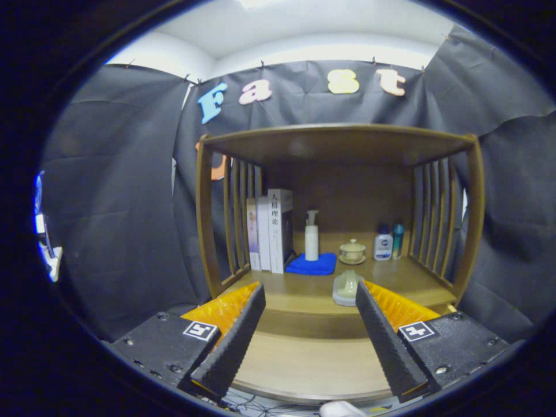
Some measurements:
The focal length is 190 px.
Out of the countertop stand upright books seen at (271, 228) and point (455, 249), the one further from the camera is point (455, 249).
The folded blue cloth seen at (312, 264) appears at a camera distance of 20.6 inches.
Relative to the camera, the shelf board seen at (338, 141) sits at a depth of 14.2 inches.
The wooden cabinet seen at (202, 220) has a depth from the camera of 14.7 inches.
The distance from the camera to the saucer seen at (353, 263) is 20.4 inches.
